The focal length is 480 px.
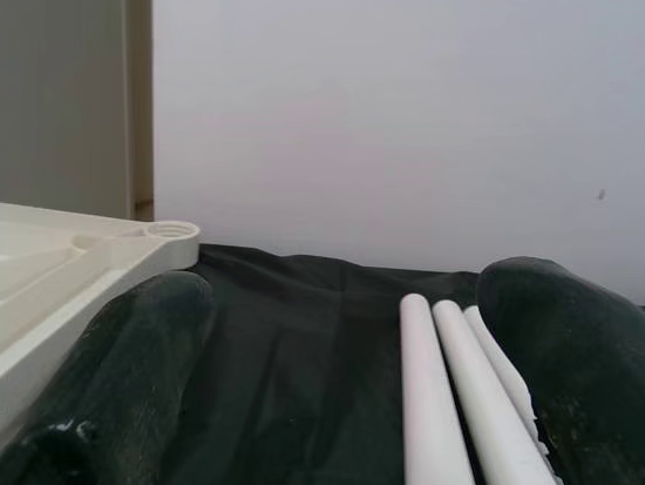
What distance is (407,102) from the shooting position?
500mm

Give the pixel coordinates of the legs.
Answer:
(449, 433)

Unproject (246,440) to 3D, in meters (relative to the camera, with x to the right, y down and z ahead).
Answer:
(-0.042, 0.109, 0.262)

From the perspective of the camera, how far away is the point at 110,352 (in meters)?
0.065

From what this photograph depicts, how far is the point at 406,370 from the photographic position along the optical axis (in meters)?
0.309

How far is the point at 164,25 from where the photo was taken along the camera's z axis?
1.659ft

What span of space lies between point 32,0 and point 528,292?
3.332ft

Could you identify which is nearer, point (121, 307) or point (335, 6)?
point (121, 307)

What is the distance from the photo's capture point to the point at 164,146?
55.5 centimetres

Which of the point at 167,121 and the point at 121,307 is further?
the point at 167,121

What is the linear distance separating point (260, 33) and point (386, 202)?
225 millimetres

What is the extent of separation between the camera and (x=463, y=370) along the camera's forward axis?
0.984ft

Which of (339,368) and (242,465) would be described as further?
(339,368)

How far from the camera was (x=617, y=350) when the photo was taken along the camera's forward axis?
0.068 metres

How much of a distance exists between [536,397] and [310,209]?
47.5 centimetres

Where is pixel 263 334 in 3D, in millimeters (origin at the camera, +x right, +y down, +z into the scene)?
(-48, 74, 383)

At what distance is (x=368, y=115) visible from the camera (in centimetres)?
50.9

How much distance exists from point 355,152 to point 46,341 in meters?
0.361
